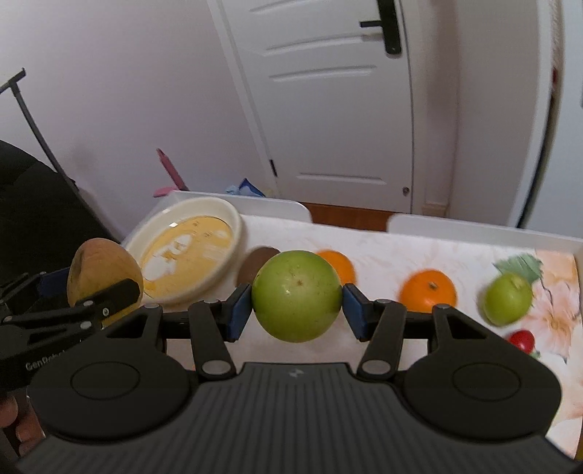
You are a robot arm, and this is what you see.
In image terms, the vertical direction the bowl seen at (179,216) must move to reach the green apple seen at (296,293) is down.
With respect to the bowl seen at (179,216), the green apple is positioned to the right in the frame.
The depth of the green apple relative to the bowl seen at (179,216), from the camera's perspective: closer.
